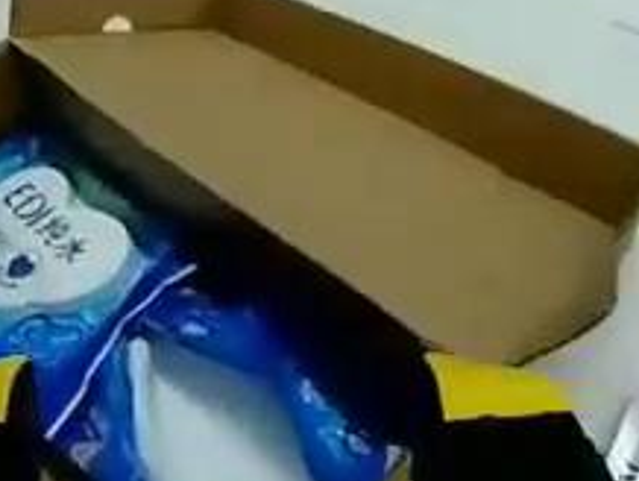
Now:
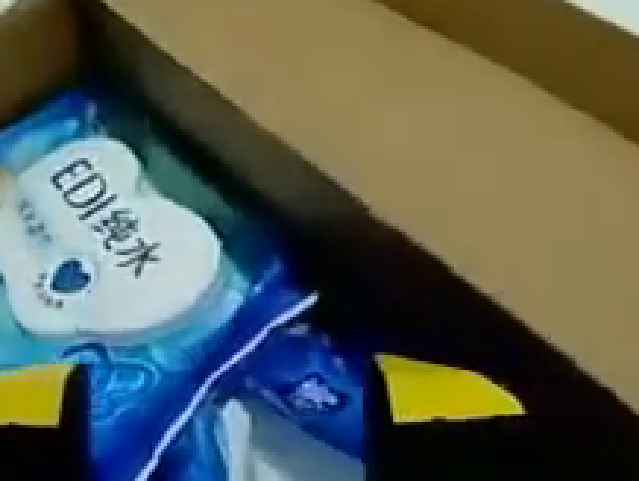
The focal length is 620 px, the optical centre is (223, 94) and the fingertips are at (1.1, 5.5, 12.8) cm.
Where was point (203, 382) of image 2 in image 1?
[116, 327]
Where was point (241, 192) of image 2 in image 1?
[145, 200]
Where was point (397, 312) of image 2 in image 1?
[253, 277]
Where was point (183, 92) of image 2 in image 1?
[102, 130]
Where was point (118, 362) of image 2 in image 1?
[58, 324]
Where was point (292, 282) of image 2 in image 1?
[179, 257]
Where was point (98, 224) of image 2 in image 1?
[40, 228]
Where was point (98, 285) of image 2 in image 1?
[41, 271]
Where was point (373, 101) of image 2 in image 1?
[239, 129]
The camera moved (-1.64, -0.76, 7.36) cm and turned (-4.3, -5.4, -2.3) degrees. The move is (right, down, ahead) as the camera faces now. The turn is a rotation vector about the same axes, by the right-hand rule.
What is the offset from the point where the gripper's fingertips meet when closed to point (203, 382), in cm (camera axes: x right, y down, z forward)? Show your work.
Match in image 1: (116, 327)
Lens distortion: significant, but it mostly cancels in the depth
Without the rotation = (116, 327) rotated by (4.3, 5.4, 2.3) degrees = (169, 270)
Shift in y = 270 - 382 = -112 px
Pixels from centre = 270 - 94 = 176 px
Depth = (focal length · move down - pixels from centre · move ahead) / shift = (620 · (-0.76) - 176 · 7.36) / (-112) = (-471.2 - 1295.36) / (-112) = -1766.56 / (-112) = 15.8 cm
Right of the camera ≈ -0.5 cm
Down from the camera ≈ 8.0 cm
Offset = (right, down, depth) - fingertips = (-0.5, 8.0, 15.8) - (1.1, 5.5, 12.8) = (-1.6, 2.5, 3.0) cm
Between the fingers? no
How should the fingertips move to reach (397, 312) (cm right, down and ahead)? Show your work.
Match in image 1: (253, 277)
Lens distortion: too large to triangulate
Estimated depth ≈ 14.2 cm
Right of the camera ≈ 4.3 cm
Down from the camera ≈ 5.4 cm
Offset = (right, down, depth) - fingertips = (4.3, 5.4, 14.2) - (1.1, 5.5, 12.8) = (3.2, -0.1, 1.4) cm
Between the fingers? maybe
